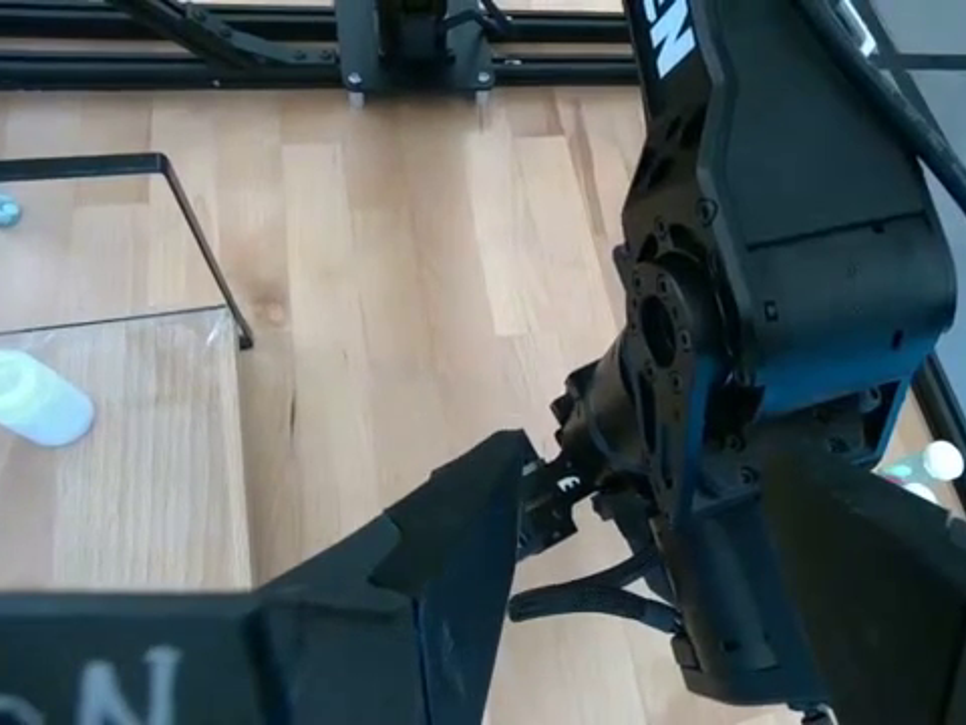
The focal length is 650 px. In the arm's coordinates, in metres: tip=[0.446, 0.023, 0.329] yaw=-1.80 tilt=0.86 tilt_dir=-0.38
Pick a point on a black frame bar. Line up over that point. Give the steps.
Black frame bar: pixel (121, 164)
Spot straight below the gripper: (490, 635)
Offset right in the image ≈ -0.187 m
Offset up in the image ≈ 0.173 m
Image right, in the arm's axes = (cos(yaw), sin(yaw)) = (cos(-1.80), sin(-1.80)) = (-0.227, -0.974)
Image up, in the arm's axes = (-sin(yaw), cos(yaw)) = (0.974, -0.227)
Move = offset right · image right + offset up · image up = -0.187 · (-0.227, -0.974) + 0.173 · (0.974, -0.227) = (0.211, 0.143) m
Target = tip + move = (0.446, 0.023) + (0.211, 0.143) = (0.657, 0.166) m
Distance to move = √(0.211² + 0.143²) = 0.255 m
Lined up already (within 0.02 m)? 0.255 ≥ 0.02, so no
